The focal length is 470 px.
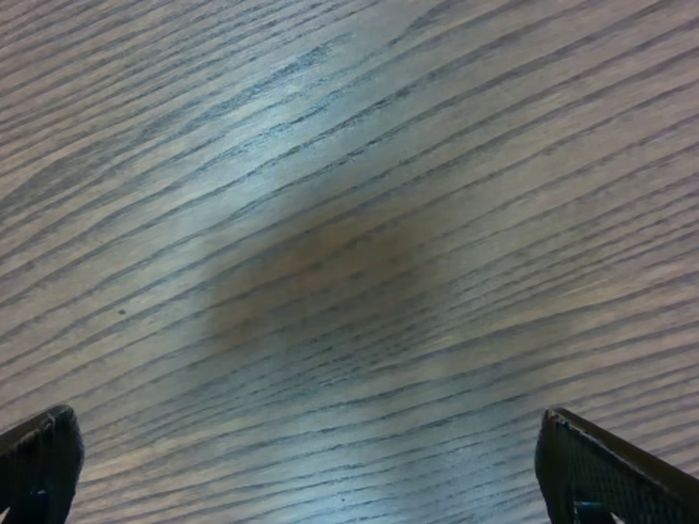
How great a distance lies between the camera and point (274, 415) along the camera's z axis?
19.2 cm

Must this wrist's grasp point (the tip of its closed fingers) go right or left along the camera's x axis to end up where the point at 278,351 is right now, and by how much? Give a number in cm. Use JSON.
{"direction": "left", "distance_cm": 1.9}

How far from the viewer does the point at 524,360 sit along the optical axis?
192mm

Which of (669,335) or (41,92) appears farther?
(669,335)

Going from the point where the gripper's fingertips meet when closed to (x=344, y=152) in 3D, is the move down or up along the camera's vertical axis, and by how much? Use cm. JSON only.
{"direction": "up", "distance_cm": 7.6}

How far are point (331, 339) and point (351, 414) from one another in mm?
32

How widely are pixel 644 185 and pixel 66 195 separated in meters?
0.220

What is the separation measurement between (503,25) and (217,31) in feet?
0.339

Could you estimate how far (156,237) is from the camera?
0.179 m

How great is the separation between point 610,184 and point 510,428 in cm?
10.2

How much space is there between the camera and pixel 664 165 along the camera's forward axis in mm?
183

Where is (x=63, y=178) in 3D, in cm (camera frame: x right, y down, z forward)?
(-11.2, -3.3, 17.4)

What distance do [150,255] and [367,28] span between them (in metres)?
0.118

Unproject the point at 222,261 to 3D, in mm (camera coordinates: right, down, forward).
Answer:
(-50, 0, 182)

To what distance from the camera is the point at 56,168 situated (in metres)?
0.173

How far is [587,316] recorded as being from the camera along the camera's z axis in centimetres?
19.1

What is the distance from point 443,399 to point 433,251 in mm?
60

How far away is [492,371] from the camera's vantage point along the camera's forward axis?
19.3 centimetres

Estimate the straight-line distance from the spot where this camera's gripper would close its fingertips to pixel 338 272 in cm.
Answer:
9.5

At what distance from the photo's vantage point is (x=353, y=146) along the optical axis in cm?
17.7

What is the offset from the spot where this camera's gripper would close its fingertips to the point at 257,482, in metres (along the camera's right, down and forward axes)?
(-0.030, 0.059, 0.102)

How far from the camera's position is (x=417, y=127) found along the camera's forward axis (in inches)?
6.98

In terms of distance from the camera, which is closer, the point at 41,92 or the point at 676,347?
the point at 41,92

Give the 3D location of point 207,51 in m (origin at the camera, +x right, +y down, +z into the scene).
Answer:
(-0.053, -0.078, 0.170)
